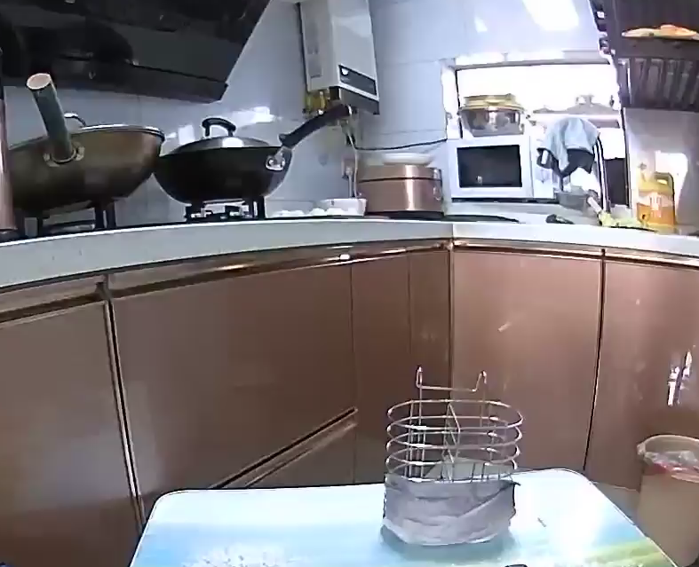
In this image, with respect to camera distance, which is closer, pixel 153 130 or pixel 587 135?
pixel 153 130

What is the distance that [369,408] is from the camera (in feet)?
3.836

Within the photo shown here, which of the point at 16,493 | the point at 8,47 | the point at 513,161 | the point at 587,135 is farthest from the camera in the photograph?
the point at 513,161

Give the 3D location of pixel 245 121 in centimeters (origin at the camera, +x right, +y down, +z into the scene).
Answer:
(-30.7, -52.3, 166.6)

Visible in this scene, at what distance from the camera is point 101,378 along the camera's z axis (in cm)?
58.0

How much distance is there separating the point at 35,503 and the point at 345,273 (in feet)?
2.341

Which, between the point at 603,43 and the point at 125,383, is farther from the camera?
the point at 603,43

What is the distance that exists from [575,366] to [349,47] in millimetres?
1342

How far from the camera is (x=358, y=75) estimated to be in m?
1.977

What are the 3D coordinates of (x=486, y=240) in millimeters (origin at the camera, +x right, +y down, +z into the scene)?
(393, -132, 1548)

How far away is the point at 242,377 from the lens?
2.646ft

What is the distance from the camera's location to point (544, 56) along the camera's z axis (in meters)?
1.922

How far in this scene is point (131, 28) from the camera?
110.3 centimetres

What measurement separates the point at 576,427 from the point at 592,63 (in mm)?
1381

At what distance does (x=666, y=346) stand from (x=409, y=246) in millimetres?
751

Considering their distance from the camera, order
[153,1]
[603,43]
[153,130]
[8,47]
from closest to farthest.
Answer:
1. [153,130]
2. [8,47]
3. [153,1]
4. [603,43]

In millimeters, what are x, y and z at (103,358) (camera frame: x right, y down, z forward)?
(-283, 80, 584)

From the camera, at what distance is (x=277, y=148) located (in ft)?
3.681

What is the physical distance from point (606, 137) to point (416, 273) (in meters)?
1.169

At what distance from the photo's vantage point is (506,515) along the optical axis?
548mm

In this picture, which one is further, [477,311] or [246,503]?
[477,311]

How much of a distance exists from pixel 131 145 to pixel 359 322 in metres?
0.562

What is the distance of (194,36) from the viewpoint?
4.132 feet
